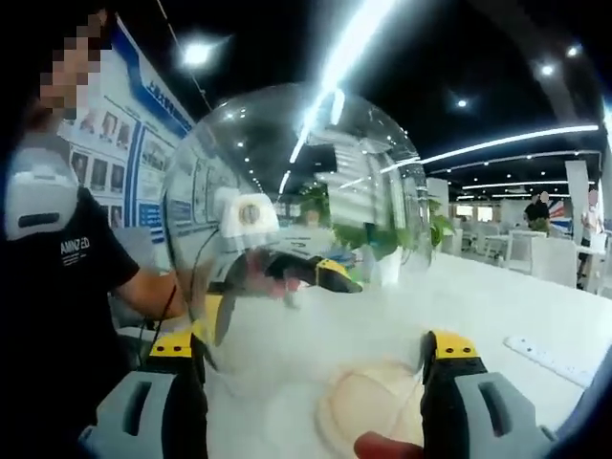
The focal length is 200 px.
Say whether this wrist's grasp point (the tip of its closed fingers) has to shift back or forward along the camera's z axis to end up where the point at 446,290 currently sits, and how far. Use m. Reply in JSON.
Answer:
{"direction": "forward", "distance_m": 0.370}

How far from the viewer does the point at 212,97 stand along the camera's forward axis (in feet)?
7.423

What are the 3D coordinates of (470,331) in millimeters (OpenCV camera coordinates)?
(300, 186, 267)

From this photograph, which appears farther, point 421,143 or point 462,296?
point 421,143

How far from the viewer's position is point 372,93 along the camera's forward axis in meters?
2.282

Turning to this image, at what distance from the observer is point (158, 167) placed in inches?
64.30

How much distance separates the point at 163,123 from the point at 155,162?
48.5cm

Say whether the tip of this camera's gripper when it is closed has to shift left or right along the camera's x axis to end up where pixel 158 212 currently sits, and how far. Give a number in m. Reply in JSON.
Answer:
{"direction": "left", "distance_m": 1.720}

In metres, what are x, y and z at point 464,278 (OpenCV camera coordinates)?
(0.546, 0.161, 0.578)

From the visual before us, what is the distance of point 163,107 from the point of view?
56.98 inches

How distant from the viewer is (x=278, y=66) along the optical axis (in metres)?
1.802

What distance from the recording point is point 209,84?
1.960 metres

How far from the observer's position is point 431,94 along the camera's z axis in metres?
1.957

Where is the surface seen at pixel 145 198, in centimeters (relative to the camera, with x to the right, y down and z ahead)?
(-167.0, -35.9, 144.9)

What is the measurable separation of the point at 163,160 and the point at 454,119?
4192 millimetres

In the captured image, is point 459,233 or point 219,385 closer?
point 219,385

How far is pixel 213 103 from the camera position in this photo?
7.997 feet

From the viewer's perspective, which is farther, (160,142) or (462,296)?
(160,142)

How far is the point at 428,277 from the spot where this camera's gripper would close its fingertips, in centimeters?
64.2

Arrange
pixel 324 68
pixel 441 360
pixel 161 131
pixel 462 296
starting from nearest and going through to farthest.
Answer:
pixel 441 360, pixel 462 296, pixel 161 131, pixel 324 68

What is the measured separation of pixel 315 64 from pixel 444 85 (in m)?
1.711

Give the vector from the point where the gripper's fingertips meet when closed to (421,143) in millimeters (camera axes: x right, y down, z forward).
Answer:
(2135, -1890, 3242)

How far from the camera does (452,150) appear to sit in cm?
322.6

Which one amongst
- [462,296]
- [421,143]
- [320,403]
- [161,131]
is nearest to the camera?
[320,403]

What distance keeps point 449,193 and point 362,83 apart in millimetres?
4341

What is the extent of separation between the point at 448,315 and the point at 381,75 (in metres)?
2.751

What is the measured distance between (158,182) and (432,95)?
365.9 cm
